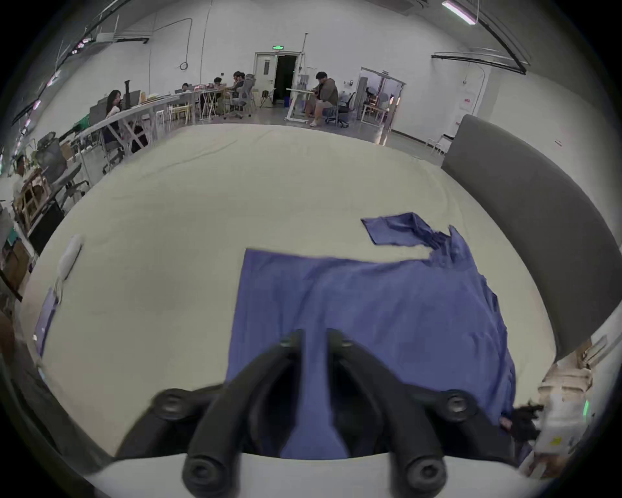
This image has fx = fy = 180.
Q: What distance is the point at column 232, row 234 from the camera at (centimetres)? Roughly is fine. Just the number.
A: 33
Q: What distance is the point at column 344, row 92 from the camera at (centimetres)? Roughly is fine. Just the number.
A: 460
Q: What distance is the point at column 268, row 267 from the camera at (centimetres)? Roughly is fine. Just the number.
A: 29
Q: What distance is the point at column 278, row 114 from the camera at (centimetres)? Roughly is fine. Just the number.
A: 403
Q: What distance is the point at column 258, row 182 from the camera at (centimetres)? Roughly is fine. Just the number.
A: 46
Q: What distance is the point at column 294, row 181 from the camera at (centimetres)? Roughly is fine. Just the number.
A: 49
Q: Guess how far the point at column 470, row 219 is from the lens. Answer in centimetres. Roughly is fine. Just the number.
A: 59
